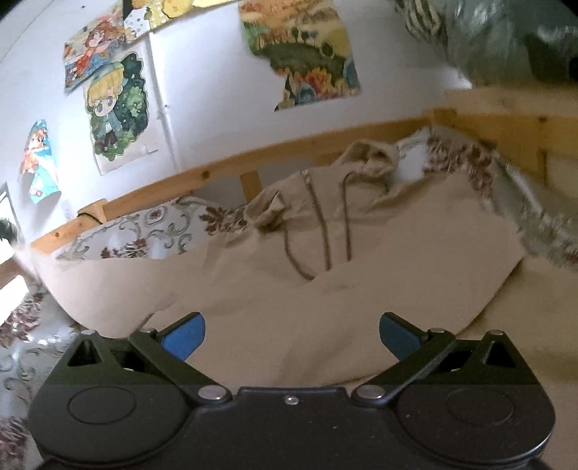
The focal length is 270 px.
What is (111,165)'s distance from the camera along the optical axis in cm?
71.1

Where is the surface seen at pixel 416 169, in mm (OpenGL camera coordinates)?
(230, 147, -450)

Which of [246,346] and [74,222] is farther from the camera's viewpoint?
[74,222]

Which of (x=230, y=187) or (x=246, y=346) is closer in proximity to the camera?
(x=246, y=346)

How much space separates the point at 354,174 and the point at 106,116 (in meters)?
0.794

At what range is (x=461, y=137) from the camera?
0.449m

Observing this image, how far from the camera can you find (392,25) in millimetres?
532

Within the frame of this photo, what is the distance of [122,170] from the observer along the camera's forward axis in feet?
2.356

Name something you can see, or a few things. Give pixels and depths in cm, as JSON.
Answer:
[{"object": "upright slat", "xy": [251, 183], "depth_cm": 67.6}, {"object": "pale wooden bed rail", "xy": [224, 165], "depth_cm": 65.7}, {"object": "floral-patterned bedsheet", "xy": [145, 231], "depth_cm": 58.3}]

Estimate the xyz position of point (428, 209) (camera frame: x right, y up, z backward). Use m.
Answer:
(0.215, 0.062, -0.387)

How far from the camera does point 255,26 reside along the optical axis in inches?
21.88

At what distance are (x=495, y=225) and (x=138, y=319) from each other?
0.578 metres

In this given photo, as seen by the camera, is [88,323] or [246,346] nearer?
[246,346]

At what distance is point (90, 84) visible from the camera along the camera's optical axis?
599mm

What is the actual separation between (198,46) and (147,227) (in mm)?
528

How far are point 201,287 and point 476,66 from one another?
646 mm

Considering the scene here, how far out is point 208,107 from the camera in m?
0.652

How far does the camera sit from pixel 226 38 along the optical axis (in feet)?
1.869
